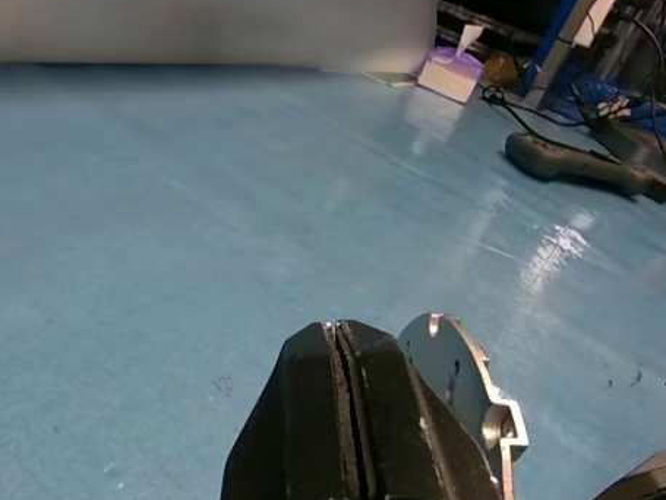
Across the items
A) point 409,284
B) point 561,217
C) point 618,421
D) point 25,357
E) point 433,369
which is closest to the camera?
point 433,369

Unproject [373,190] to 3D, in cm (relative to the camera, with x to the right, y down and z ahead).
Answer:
(3.1, -4.6, 46.1)

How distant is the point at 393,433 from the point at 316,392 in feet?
0.037

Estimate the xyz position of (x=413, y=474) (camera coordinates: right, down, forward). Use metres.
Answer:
(0.009, 0.025, 0.064)

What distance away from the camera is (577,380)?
337 millimetres

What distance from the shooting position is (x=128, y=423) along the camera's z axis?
20.6 cm

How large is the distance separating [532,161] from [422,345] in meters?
0.555

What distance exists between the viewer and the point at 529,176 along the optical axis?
25.31 inches

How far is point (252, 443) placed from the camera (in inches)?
2.84

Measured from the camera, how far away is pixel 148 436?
0.205m

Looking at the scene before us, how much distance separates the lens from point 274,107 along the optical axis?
1.782 feet

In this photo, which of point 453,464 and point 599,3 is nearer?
point 453,464

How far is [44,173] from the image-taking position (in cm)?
32.0

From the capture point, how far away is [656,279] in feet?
1.691

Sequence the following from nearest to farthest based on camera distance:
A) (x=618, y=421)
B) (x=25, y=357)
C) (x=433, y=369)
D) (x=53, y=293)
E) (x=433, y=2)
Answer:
(x=433, y=369) < (x=25, y=357) < (x=53, y=293) < (x=618, y=421) < (x=433, y=2)

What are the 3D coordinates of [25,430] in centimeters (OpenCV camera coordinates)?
(-10.7, 6.3, 18.9)

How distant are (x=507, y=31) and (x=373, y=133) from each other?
602 mm

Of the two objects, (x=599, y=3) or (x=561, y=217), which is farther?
(x=599, y=3)

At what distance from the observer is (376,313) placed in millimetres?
320

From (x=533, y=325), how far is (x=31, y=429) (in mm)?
294

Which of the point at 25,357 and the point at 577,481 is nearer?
the point at 25,357

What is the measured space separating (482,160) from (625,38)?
0.499 metres

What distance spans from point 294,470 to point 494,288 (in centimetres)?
34.9
